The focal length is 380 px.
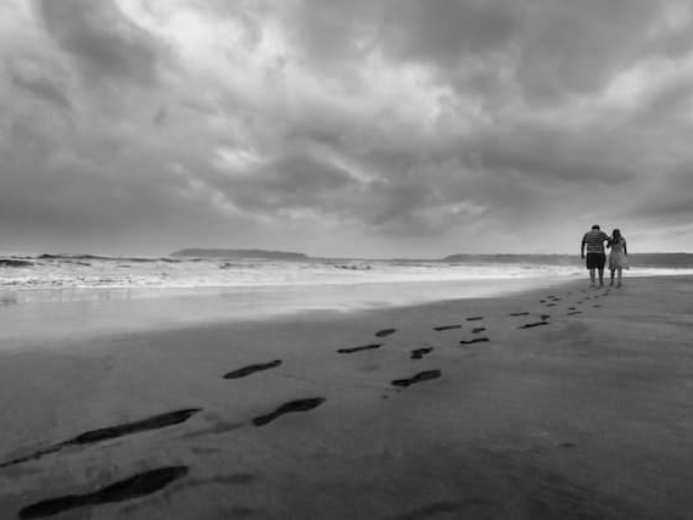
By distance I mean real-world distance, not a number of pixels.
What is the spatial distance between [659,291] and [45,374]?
968cm

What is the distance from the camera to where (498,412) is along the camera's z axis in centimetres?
161

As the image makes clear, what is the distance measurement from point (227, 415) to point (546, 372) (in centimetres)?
174

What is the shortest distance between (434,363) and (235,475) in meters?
1.56

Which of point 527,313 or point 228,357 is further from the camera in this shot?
point 527,313

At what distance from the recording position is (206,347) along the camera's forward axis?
2.99 meters

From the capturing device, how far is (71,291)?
8113 mm

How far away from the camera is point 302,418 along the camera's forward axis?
163cm

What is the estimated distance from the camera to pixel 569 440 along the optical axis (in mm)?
1317

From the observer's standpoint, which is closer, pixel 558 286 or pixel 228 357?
pixel 228 357

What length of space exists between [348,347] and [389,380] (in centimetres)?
87

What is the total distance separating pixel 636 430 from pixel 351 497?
1.09 metres

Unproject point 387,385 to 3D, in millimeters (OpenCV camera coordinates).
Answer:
(222, 674, 2022)

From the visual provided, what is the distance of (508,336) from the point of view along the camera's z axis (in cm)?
319

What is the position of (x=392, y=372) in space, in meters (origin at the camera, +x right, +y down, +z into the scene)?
(0.28, 0.68, 2.28)

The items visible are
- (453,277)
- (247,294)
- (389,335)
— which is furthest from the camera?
(453,277)

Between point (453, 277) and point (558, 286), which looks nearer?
point (558, 286)

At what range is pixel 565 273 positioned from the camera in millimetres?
23491

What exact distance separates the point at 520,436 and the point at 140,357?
2.45 meters

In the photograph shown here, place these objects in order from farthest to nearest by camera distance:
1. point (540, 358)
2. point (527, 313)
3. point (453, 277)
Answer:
1. point (453, 277)
2. point (527, 313)
3. point (540, 358)

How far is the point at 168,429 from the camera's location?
1.55m

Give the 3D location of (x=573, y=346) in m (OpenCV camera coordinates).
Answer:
(1.66, 0.64, 2.75)

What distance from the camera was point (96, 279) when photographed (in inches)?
418
